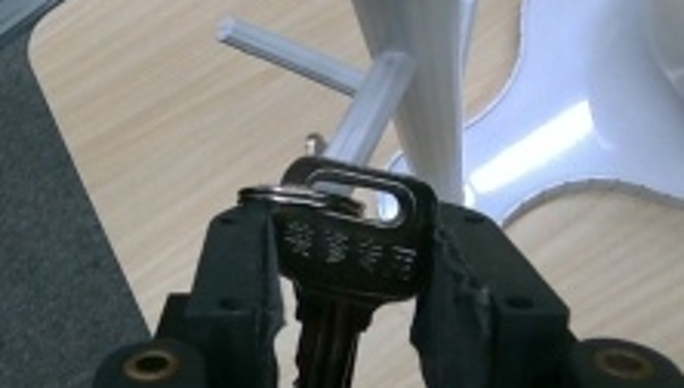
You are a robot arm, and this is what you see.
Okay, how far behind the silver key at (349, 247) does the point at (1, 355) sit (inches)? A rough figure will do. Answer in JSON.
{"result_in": 36}

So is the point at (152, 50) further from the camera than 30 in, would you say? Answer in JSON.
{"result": false}

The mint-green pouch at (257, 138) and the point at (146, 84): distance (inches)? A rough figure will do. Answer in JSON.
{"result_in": null}

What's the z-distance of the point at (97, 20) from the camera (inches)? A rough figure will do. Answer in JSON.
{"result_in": 15}

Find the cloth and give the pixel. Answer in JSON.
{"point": null}

